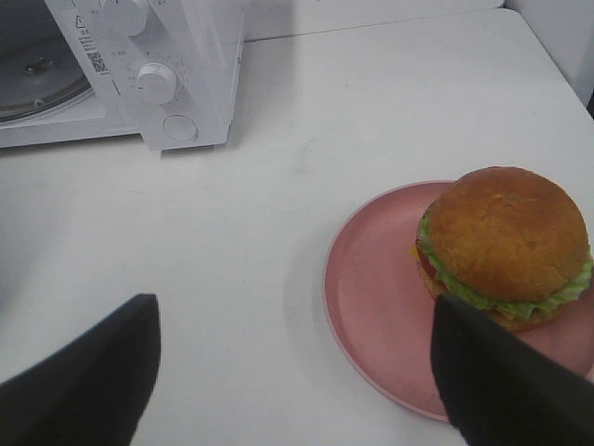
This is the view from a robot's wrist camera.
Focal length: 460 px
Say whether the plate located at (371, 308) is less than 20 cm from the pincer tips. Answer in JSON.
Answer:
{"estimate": false}
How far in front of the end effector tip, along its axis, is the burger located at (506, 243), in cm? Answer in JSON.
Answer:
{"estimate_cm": 17}
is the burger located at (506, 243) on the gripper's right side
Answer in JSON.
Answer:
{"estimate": true}
